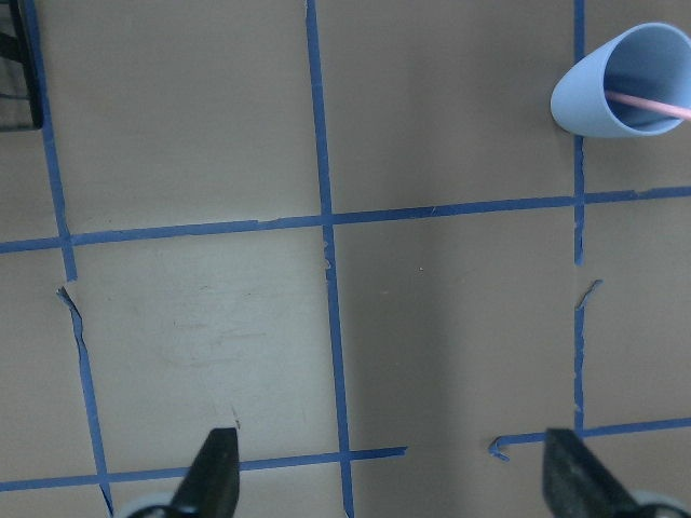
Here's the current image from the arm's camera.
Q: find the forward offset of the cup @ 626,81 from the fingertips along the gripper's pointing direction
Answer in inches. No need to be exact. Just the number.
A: 12
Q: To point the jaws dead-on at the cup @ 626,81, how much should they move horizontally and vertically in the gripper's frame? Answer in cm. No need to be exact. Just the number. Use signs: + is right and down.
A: [22, -18]
